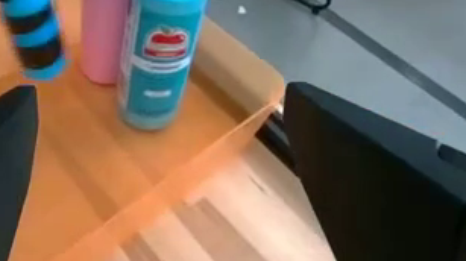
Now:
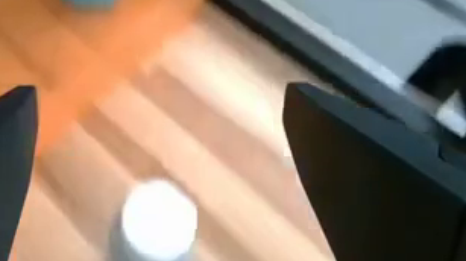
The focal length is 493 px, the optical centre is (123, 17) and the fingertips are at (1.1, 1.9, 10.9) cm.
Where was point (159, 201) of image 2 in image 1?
out of view
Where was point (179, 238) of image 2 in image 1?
out of view
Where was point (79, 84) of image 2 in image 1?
[129, 212]
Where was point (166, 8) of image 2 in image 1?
[219, 144]
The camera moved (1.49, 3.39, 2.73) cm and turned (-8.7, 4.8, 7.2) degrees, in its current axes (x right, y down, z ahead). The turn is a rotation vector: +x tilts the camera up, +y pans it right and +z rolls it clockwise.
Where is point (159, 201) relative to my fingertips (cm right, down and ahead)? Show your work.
Same point in image 1: out of view, so can't triangulate
Depth by eye ≈ 18.0 cm
Right of the camera = (x - centre x) × depth / focal length = (159 - 123) × 18.0 / 493 = 1.3 cm
Down from the camera = (y - centre y) × depth / focal length = (201 - 17) × 18.0 / 493 = 6.7 cm
From the fingertips = (right, down, depth) - fingertips = (1.3, 6.7, 18.0) - (1.1, 1.9, 10.9) = (0.2, 4.8, 7.1) cm
Between the fingers? no
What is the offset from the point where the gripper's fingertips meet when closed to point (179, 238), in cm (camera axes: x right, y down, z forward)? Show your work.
Same point in image 1: out of view, so can't triangulate
Depth by eye ≈ 17.1 cm
Right of the camera = (x - centre x) × depth / focal length = (179 - 123) × 17.1 / 493 = 1.9 cm
Down from the camera = (y - centre y) × depth / focal length = (238 - 17) × 17.1 / 493 = 7.7 cm
From the fingertips = (right, down, depth) - fingertips = (1.9, 7.7, 17.1) - (1.1, 1.9, 10.9) = (0.8, 5.8, 6.2) cm
Between the fingers? no
